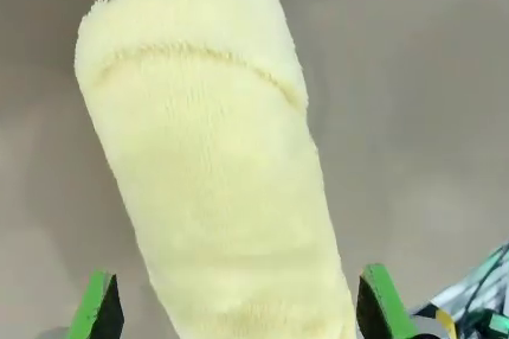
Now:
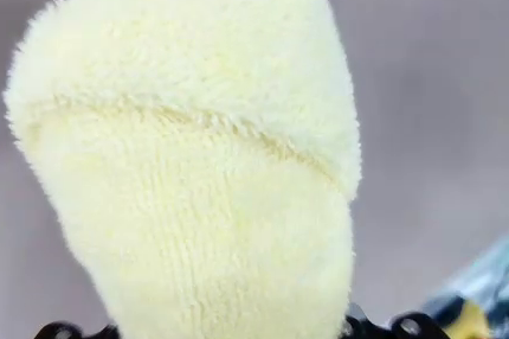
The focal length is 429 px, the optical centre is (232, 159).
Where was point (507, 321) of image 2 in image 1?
[474, 332]
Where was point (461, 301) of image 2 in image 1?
[434, 308]
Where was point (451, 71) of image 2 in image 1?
[466, 86]
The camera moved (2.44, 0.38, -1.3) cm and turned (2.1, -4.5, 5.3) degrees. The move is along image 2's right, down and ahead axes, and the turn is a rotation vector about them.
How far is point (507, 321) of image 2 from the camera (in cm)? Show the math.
Match in image 1: (474, 332)
Lens distortion: too large to triangulate
Depth by eye ≈ 50.5 cm
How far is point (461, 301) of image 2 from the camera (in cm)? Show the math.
Match in image 1: (434, 308)
Lens distortion: too large to triangulate
Depth by eye ≈ 46.9 cm
